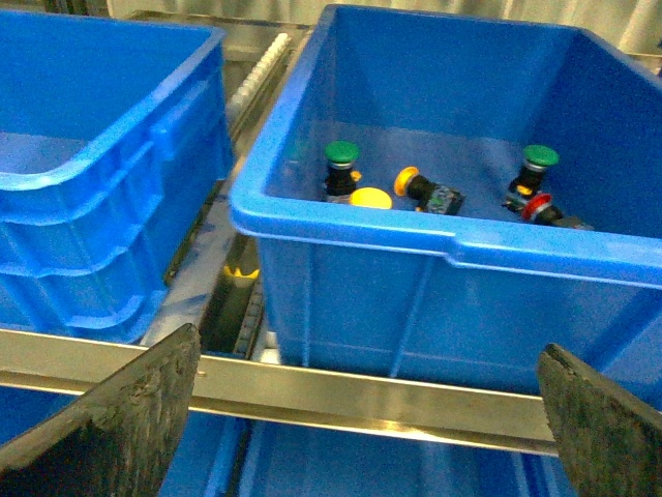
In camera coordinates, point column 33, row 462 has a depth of 2.3 in.
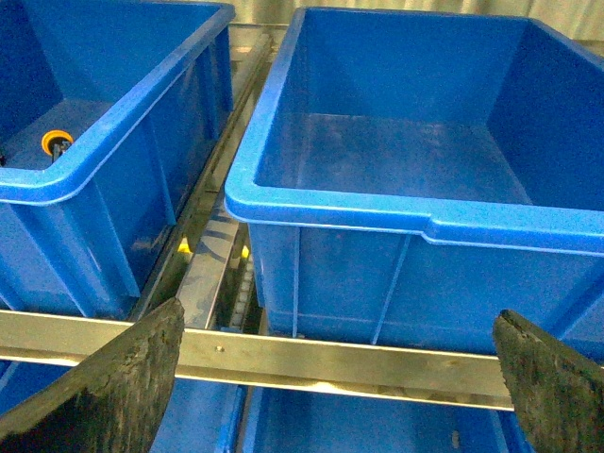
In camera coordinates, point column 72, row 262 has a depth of 11.1 in.
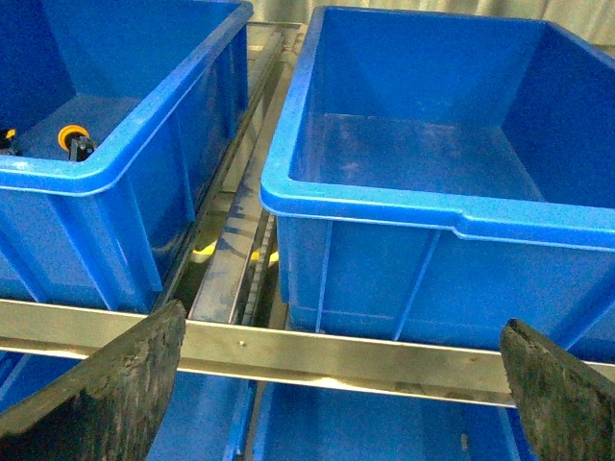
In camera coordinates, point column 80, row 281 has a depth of 12.4 in.
